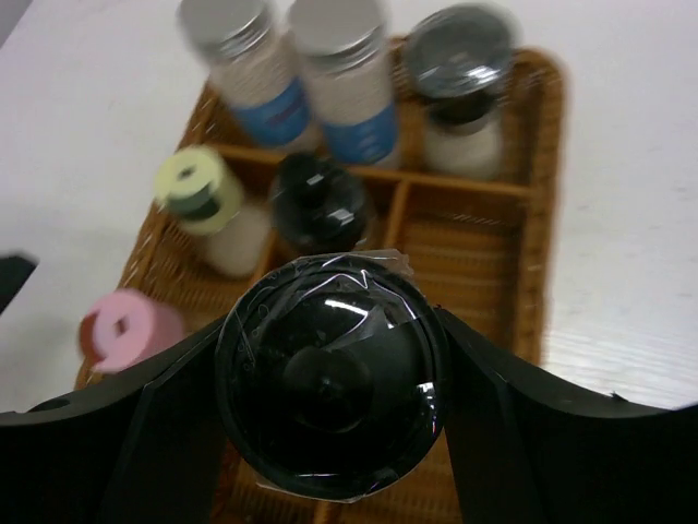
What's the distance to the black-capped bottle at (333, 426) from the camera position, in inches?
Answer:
3.8
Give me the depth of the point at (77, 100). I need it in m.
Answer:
0.481
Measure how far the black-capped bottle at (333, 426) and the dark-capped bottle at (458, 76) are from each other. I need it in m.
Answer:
0.210
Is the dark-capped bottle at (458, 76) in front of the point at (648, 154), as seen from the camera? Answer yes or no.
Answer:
yes
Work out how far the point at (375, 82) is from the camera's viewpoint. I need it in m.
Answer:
0.260
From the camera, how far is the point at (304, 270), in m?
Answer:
0.109
